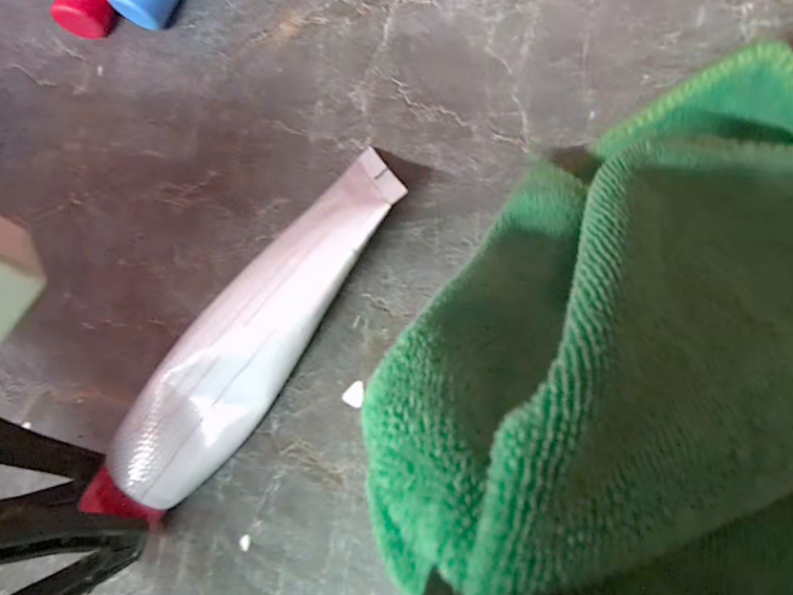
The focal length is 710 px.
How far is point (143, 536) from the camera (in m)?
0.256
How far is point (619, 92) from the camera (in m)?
0.235
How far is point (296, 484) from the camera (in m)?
0.249
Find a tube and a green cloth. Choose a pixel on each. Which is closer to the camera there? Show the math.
Tube: at (210, 392), depth ~ 25.2 cm
Green cloth: at (587, 480), depth ~ 8.6 cm
Compare the depths: 8.6 < 25.2
Answer: green cloth
